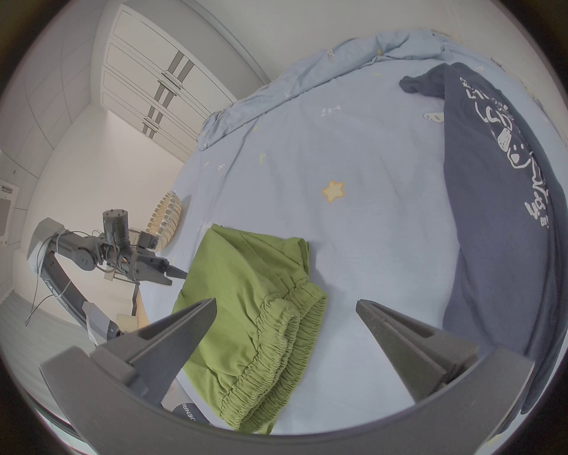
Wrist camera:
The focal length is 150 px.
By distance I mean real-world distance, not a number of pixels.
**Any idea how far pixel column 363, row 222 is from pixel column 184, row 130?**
About 2.047 meters apart.

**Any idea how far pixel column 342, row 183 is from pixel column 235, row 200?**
About 0.243 meters apart.

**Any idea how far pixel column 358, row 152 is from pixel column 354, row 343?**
About 0.255 meters apart.

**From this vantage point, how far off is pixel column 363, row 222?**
0.169 meters from the camera.

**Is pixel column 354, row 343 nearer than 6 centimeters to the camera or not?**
no

